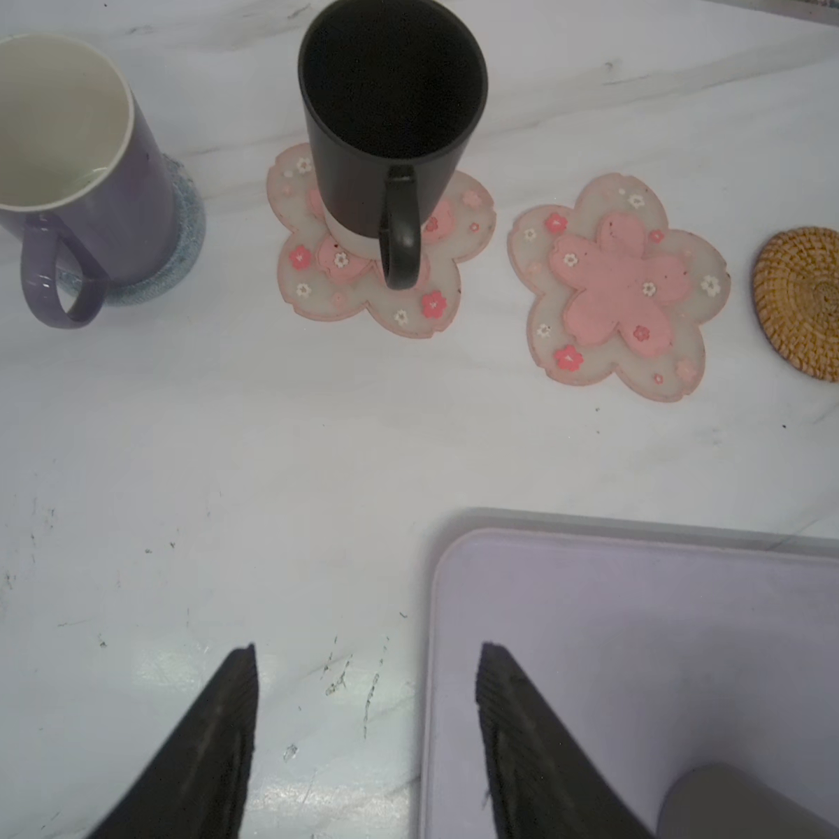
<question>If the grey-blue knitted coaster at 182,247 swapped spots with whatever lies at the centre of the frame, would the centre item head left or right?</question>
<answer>Left.</answer>
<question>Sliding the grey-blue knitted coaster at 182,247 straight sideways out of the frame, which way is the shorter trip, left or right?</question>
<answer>Left.</answer>
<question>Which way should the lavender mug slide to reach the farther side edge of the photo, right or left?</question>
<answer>Right.</answer>
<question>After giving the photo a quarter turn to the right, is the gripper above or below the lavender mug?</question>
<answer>Below.</answer>
